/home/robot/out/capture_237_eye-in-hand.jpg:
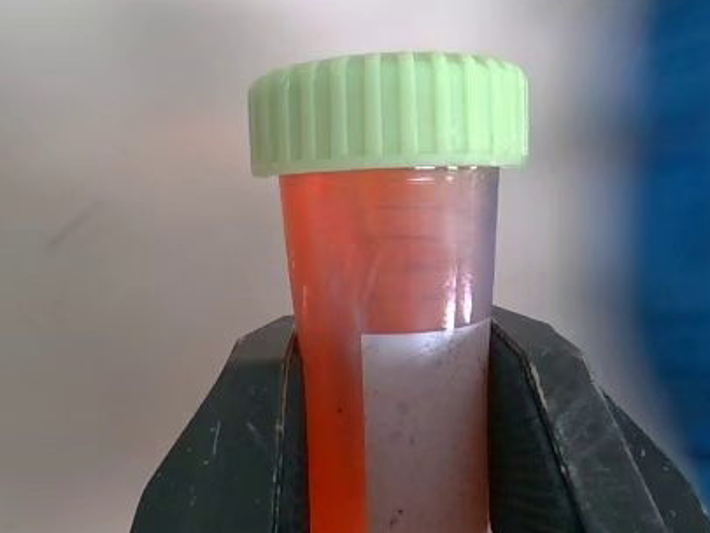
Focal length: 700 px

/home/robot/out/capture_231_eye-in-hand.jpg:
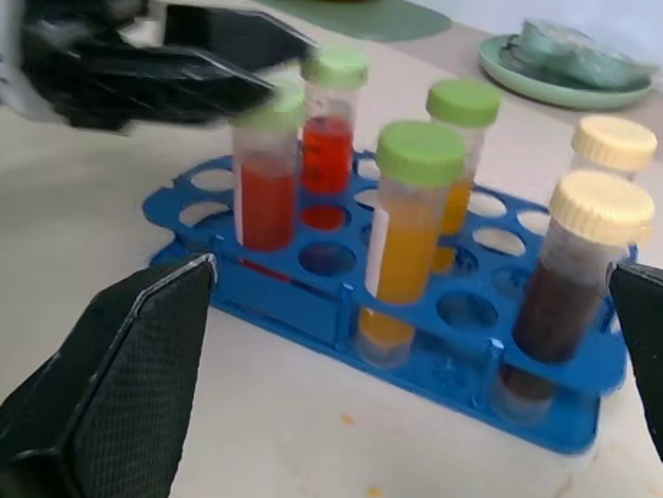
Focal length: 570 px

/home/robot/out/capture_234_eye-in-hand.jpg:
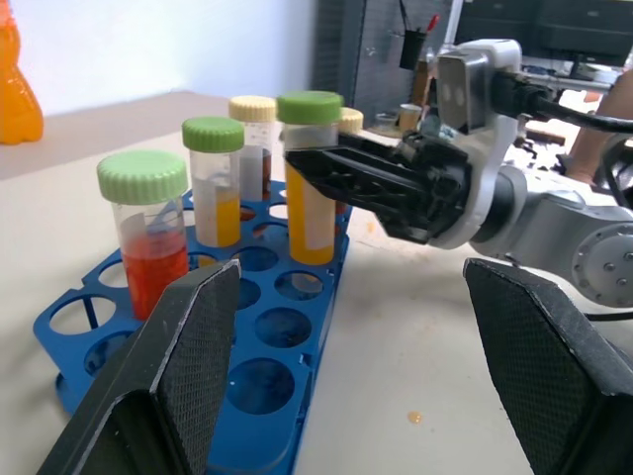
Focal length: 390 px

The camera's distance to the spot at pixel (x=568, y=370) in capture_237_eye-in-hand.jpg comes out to eight centimetres.
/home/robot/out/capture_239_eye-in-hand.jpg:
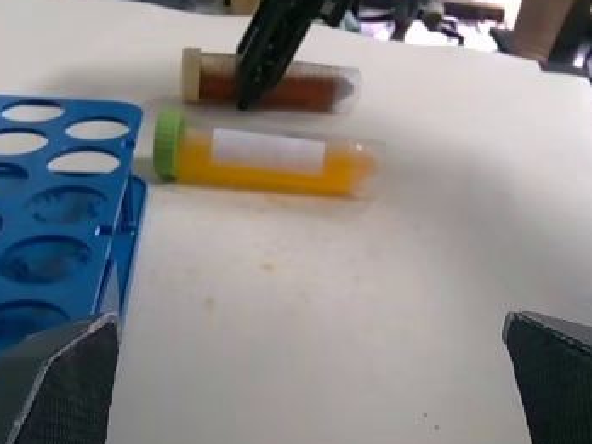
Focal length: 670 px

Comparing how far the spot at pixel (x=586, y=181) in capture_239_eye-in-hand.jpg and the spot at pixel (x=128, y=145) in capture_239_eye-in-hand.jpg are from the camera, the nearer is the spot at pixel (x=128, y=145) in capture_239_eye-in-hand.jpg.
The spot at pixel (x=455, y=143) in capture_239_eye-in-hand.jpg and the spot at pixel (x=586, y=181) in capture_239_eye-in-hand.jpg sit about eight centimetres from each other.
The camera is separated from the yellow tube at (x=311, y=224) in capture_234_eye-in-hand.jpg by twenty-three centimetres.
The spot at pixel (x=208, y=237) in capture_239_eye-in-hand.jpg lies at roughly thirty centimetres from the camera.
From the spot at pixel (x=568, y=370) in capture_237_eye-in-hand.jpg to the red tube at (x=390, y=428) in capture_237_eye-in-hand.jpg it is two centimetres.
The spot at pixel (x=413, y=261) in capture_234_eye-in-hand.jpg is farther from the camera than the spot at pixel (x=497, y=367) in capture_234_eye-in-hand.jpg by twenty-five centimetres.
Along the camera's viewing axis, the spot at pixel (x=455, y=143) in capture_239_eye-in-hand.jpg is forty-three centimetres out.
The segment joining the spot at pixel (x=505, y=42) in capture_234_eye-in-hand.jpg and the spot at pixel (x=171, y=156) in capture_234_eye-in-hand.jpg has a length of seventeen centimetres.
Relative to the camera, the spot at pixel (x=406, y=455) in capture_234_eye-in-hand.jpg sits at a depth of eighteen centimetres.
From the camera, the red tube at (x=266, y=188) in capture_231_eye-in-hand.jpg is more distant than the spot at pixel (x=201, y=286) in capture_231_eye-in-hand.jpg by seventeen centimetres.
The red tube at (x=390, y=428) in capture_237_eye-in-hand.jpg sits eight centimetres from the camera.
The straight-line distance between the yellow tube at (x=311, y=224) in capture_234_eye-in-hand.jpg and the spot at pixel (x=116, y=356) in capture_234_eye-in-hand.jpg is seventeen centimetres.
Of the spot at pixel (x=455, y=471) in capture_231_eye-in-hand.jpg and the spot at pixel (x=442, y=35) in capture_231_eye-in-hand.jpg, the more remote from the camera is the spot at pixel (x=442, y=35) in capture_231_eye-in-hand.jpg.
